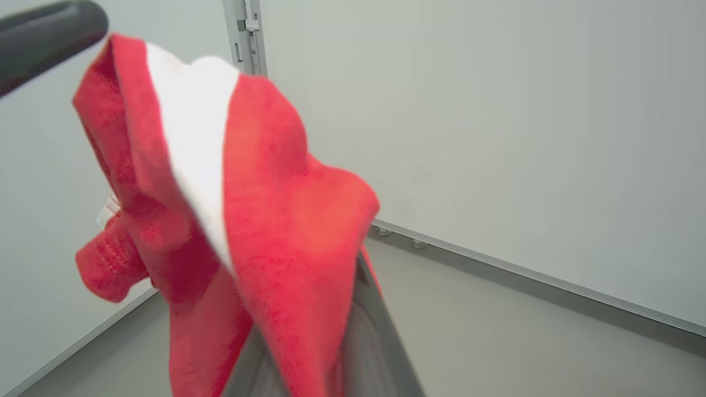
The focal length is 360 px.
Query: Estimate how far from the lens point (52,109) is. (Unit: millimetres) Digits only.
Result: 431
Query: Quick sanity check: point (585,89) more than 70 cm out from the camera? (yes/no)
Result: No
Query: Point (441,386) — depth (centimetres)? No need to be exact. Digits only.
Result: 61
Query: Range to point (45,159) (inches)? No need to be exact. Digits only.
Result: 17
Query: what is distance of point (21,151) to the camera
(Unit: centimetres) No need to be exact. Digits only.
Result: 41
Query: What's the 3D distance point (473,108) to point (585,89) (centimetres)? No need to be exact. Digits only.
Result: 15
